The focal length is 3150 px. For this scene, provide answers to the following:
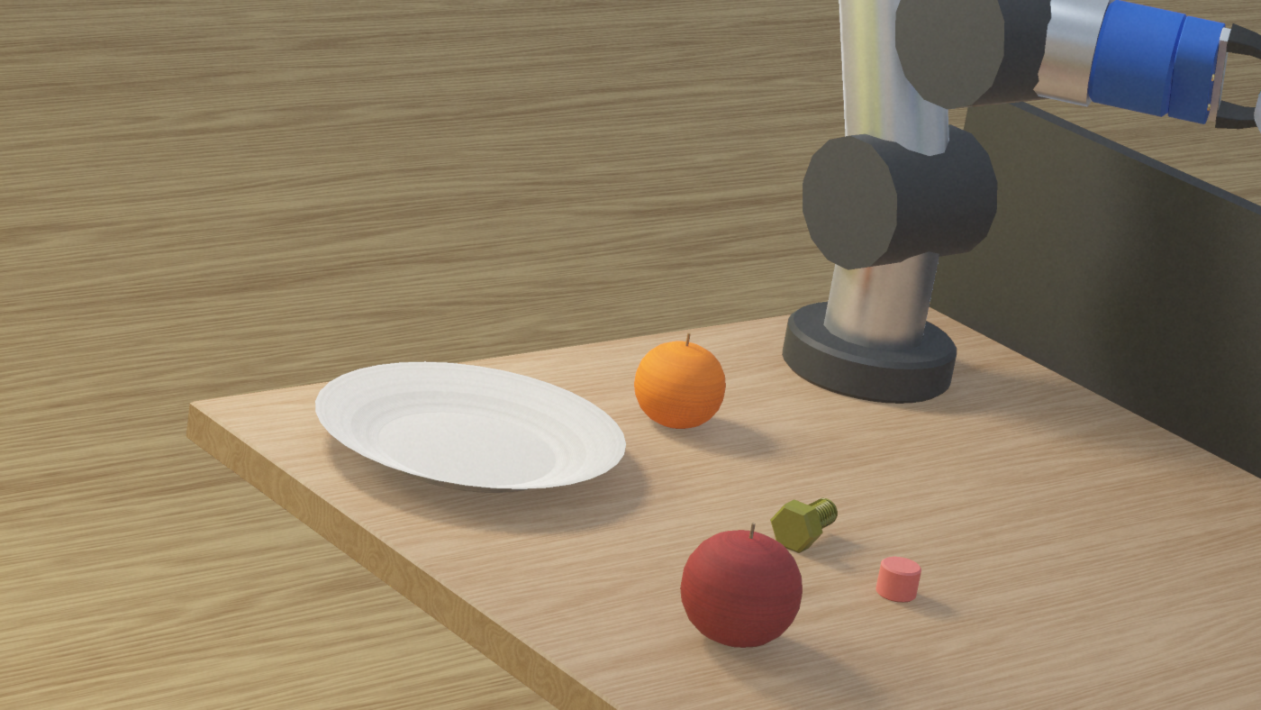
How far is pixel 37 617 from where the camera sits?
10.766 feet

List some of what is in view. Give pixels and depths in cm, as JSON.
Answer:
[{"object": "cylinder", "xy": [898, 579], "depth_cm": 212.6}, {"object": "plate", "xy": [470, 426], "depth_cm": 229.3}]

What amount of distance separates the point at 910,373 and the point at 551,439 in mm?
335

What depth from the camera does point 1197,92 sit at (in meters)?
2.19

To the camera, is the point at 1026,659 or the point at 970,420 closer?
the point at 1026,659

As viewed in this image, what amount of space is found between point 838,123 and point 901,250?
305.4 cm

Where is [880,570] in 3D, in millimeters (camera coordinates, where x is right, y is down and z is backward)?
(170, 146, -2136)

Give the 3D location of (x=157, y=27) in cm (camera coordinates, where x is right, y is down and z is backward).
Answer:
(-80.8, -55.9, -537.1)

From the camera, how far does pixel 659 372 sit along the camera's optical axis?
2.33m

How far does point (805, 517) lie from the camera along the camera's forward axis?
2.17 metres

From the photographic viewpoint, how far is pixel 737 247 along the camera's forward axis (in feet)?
15.62

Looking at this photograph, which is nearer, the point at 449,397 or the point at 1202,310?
the point at 449,397

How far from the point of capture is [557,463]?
2252 mm

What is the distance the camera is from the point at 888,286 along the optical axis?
8.109 ft

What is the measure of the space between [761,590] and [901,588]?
17.1 cm

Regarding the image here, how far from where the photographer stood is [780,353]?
8.358 ft

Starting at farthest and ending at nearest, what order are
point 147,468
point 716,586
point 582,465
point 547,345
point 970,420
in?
1. point 547,345
2. point 147,468
3. point 970,420
4. point 582,465
5. point 716,586

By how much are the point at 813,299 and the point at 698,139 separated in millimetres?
735
